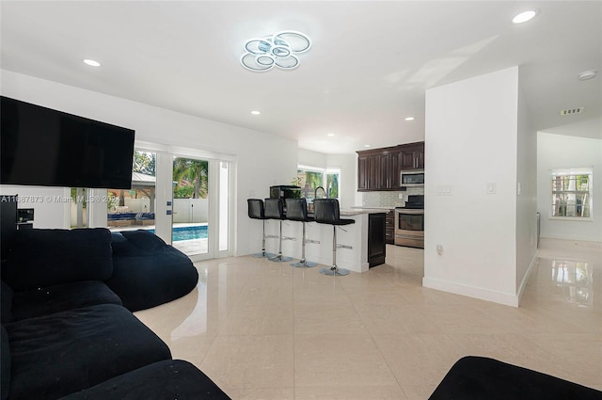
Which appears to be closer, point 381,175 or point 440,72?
point 440,72

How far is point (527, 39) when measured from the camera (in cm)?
241

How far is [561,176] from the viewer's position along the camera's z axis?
7762 mm

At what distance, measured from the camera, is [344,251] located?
459 cm

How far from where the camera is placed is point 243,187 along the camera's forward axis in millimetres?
5484

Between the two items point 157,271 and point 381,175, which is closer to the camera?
point 157,271

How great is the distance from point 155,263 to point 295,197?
3.42 meters

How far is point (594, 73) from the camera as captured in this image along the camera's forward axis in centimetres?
311

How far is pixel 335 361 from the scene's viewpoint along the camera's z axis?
1.93 m

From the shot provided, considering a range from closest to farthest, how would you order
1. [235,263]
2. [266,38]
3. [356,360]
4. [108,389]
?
[108,389]
[356,360]
[266,38]
[235,263]

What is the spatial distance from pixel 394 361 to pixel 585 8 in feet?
9.54

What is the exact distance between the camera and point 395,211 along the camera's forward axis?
267 inches

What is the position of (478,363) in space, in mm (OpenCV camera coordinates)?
(828, 765, 1291)

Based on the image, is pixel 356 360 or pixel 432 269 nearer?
pixel 356 360

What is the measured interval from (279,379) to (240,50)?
271 cm

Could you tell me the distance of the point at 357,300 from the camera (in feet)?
10.2

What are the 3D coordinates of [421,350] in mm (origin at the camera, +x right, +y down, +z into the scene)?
(911, 1135, 2084)

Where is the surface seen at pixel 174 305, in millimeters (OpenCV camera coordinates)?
(-1346, 1121, 2941)

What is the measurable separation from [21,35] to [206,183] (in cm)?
305

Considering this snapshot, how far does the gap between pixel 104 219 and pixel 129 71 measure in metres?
2.03

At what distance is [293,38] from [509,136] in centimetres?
251

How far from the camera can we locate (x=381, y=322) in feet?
8.39

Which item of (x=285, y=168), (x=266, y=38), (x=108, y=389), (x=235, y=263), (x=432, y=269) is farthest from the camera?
(x=285, y=168)
